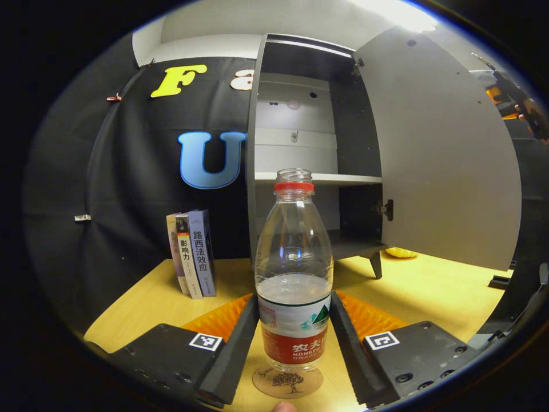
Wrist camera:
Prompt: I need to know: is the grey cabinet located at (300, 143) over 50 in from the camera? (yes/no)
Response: No

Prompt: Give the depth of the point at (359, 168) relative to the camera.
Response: 56.9 cm

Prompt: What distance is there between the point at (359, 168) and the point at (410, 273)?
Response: 44.8 cm

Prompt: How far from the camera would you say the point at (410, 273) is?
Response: 43.3 cm

